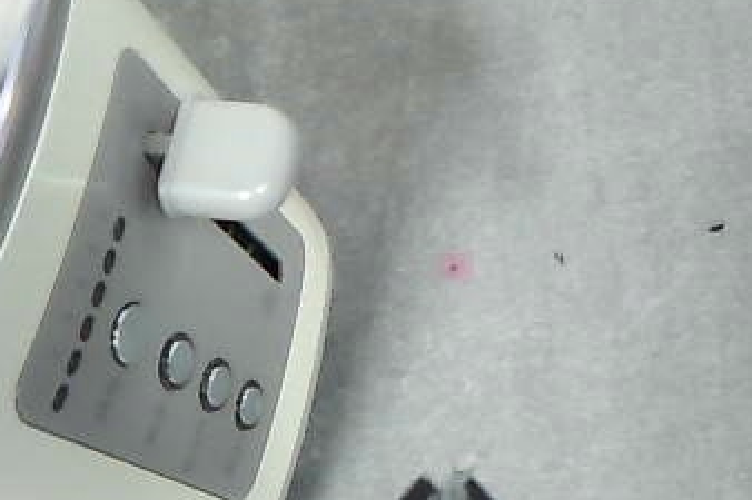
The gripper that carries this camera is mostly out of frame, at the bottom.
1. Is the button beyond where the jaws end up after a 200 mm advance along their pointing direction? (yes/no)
No.
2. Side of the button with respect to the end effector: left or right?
left
